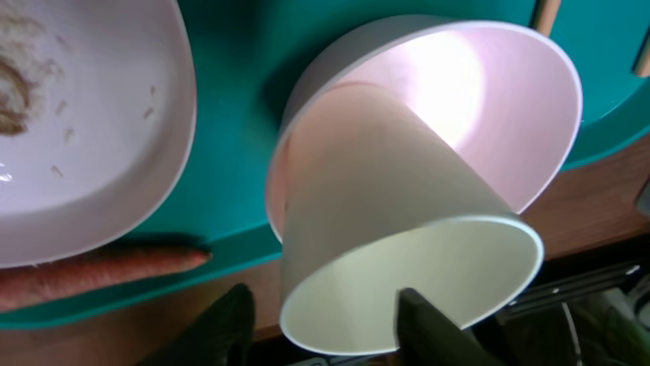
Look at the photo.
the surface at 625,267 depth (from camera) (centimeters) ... 30.3
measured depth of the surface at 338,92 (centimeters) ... 13.2
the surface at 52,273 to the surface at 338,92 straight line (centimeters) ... 16.6
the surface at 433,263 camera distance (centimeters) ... 13.0
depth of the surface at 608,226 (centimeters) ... 27.9
